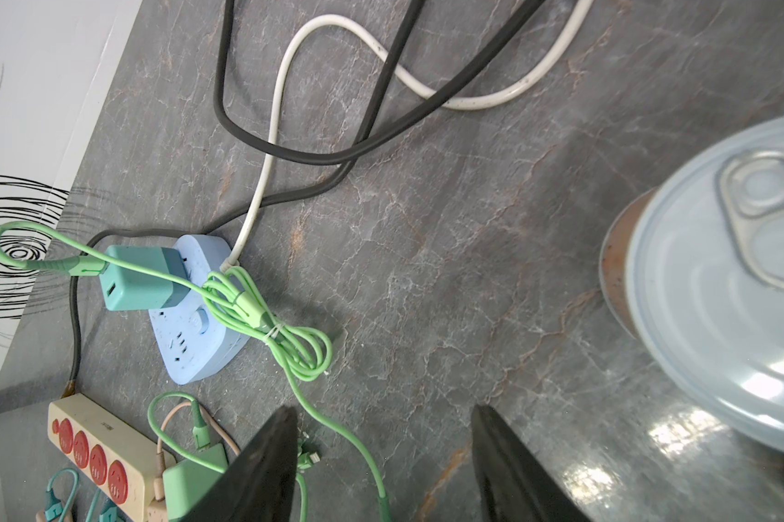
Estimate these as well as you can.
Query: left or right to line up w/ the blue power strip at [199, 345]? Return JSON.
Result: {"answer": "left"}
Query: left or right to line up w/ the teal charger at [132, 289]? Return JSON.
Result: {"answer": "left"}
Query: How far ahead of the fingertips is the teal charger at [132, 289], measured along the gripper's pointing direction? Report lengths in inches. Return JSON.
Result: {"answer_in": 4.4}
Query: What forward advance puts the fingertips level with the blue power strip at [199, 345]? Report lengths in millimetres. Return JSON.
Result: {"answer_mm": 118}
